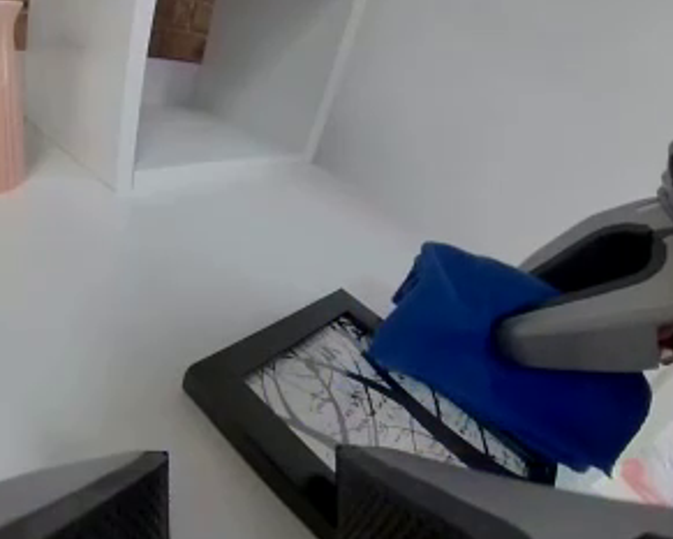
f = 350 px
Input: How much is the distance from the spot at (x=19, y=276) to the spot at (x=158, y=274)?
A. 0.075 m
B. 0.196 m
C. 0.122 m
D. 0.316 m
Output: A.
Input: Distance of the spot at (x=563, y=135) from the lens?
A. 2.152 m
B. 0.226 m
C. 0.479 m
D. 1.016 m
Output: C.
Input: How far away does the spot at (x=28, y=209) sit from the point where this was shot?
A. 0.105 m
B. 0.064 m
C. 0.171 m
Output: C.
Input: How far do you reckon the spot at (x=563, y=135) is from the spot at (x=28, y=209)?
A. 1.265 m
B. 0.639 m
C. 0.323 m
Output: B.
Input: In three-dimensional space, how far apart are the spot at (x=401, y=278) and the spot at (x=56, y=392)?
A. 0.249 m
B. 0.486 m
Output: A.
Input: The spot at (x=355, y=348) — depth?
A. 0.097 m
B. 0.179 m
C. 0.052 m
Output: B.
Input: How far is the spot at (x=56, y=392) from me, looking through this camera?
A. 0.169 m
B. 0.099 m
Output: B.
Input: How far does the camera sit from the spot at (x=158, y=274)?
A. 0.123 m
B. 0.177 m
Output: B.
